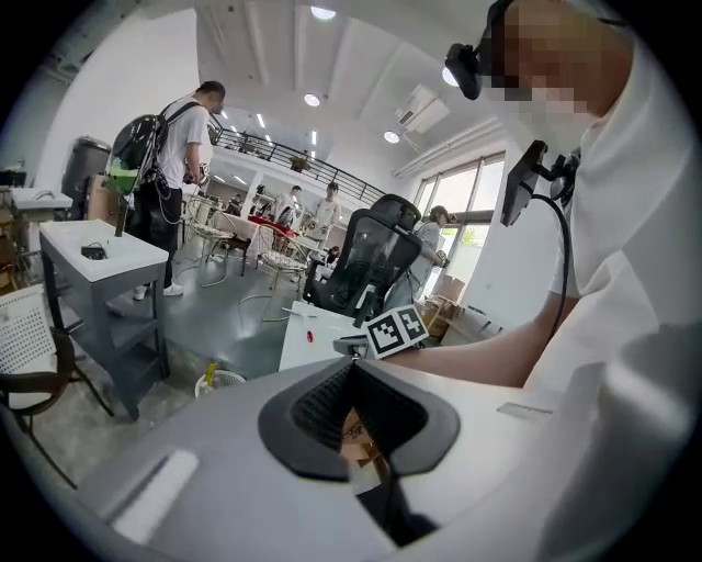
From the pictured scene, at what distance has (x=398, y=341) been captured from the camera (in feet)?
0.806

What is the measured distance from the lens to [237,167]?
4.533 meters

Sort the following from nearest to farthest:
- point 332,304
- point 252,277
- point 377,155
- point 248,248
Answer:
point 332,304, point 248,248, point 252,277, point 377,155

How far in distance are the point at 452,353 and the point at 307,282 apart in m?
0.985

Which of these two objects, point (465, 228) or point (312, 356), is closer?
point (312, 356)

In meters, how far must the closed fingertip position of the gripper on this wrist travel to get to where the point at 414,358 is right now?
0.176

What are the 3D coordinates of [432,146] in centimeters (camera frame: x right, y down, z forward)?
(268.9, -430.4, 419.0)

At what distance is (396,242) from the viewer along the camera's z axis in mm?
912

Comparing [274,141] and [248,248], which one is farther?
[274,141]

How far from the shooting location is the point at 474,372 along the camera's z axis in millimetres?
180

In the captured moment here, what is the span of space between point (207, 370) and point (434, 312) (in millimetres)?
2757

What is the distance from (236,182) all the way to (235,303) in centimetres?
617.9

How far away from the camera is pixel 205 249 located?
6.001 ft

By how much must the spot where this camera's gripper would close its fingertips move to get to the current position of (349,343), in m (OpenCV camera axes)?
(-0.009, 0.075, 0.209)

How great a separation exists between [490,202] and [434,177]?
273.6 cm

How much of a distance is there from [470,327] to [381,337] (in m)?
2.602

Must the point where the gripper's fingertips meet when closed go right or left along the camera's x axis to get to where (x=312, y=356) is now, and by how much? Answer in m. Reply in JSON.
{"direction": "left", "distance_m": 0.116}

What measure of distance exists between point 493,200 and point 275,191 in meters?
6.539

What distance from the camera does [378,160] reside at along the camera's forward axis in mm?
5363

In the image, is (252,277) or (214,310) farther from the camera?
(252,277)

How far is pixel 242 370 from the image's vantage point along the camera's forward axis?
2.504ft

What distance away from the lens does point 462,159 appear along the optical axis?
11.242 feet

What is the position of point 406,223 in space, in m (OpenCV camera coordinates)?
(0.314, -0.309, 0.866)

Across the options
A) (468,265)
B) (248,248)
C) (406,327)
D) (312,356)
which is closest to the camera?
(406,327)

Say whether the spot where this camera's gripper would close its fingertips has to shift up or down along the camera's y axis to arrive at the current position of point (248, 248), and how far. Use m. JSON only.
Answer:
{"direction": "up", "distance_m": 0.413}

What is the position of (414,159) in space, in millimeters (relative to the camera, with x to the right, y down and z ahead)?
(2235, -4156, 4819)

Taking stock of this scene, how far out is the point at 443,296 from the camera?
2.739 meters
